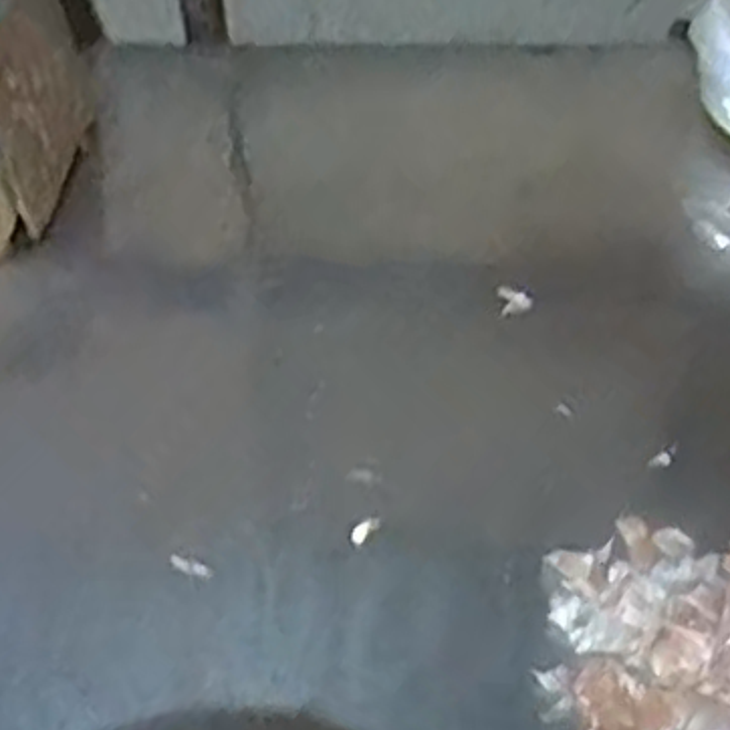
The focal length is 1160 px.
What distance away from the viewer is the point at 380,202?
4.547 feet

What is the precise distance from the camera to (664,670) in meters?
0.669

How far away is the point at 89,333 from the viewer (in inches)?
42.77

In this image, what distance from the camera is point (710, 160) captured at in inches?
43.91

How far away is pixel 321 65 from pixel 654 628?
31.43 inches

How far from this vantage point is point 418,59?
1254 millimetres

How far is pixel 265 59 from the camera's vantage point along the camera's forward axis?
1325 mm

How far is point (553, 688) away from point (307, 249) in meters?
0.843

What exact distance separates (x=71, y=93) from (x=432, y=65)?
0.366 meters

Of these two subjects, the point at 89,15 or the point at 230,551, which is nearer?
the point at 230,551

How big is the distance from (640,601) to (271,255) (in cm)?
83.9

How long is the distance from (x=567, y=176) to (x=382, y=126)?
0.212 metres

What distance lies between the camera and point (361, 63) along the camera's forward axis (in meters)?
1.288

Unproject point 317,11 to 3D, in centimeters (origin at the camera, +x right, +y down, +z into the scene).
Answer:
(-4.1, -35.0, 127.3)

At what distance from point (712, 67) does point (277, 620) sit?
66.0cm

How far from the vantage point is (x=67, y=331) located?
41.89 inches

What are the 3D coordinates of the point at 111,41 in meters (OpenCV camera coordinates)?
(-0.247, -0.315, 1.287)

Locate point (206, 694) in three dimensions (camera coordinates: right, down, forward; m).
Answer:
(-0.097, 0.201, 0.702)

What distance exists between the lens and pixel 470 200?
1.337m
